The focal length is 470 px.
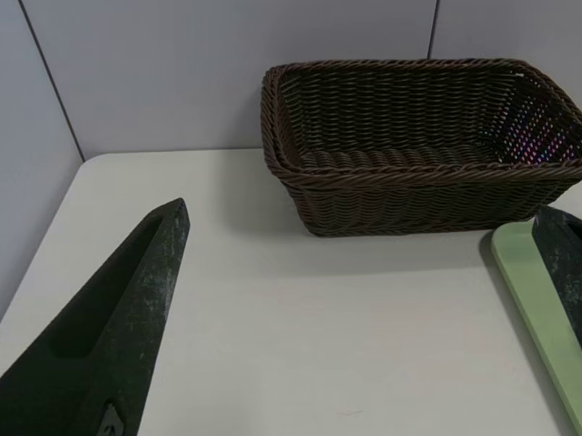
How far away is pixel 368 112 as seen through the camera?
0.530 metres

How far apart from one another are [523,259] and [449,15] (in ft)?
0.861

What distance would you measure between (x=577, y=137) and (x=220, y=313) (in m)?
0.357

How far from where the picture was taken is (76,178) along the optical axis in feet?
1.797

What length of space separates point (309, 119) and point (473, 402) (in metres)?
0.339

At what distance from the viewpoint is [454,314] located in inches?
15.09

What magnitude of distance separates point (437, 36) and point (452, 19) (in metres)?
0.022

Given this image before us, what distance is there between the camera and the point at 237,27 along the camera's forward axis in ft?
1.603

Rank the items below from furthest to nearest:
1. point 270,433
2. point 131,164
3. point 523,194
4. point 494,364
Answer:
point 131,164 > point 523,194 > point 494,364 > point 270,433

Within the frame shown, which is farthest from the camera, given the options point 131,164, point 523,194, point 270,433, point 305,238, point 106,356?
point 131,164

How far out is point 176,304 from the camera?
405 millimetres

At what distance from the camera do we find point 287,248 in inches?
17.76

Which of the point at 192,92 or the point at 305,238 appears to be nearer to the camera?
the point at 305,238

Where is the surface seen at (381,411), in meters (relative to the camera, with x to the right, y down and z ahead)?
(0.065, 0.138, 0.324)

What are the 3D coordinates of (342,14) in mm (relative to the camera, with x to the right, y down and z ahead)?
(54, -208, 480)

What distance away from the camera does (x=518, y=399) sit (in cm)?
32.5

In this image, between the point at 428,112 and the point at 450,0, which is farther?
the point at 428,112

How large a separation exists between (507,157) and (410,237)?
0.541 ft

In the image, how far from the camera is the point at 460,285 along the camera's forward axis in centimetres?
40.6

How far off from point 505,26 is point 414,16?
0.332 ft

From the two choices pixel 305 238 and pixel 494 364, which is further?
pixel 305 238

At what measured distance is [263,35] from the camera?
49.3cm

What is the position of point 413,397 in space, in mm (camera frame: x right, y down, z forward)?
(90, 131, 330)
